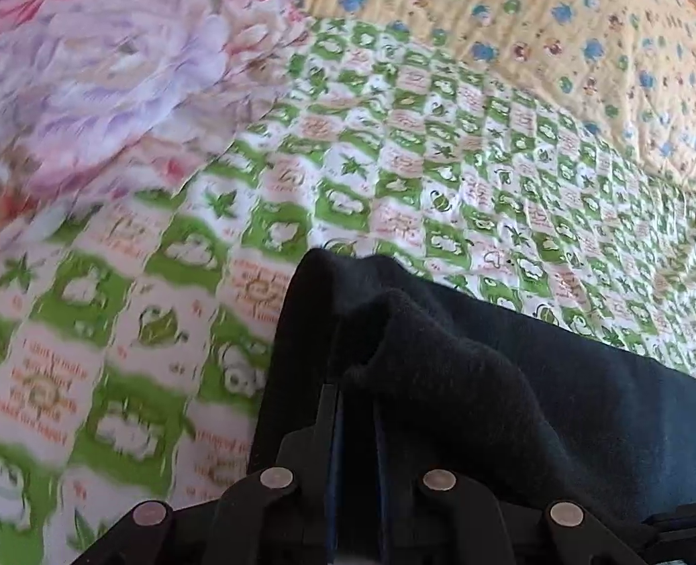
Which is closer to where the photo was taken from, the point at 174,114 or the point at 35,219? The point at 35,219
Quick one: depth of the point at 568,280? 32.9 cm
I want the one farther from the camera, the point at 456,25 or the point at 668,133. The point at 668,133
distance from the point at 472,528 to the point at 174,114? 30.9 cm
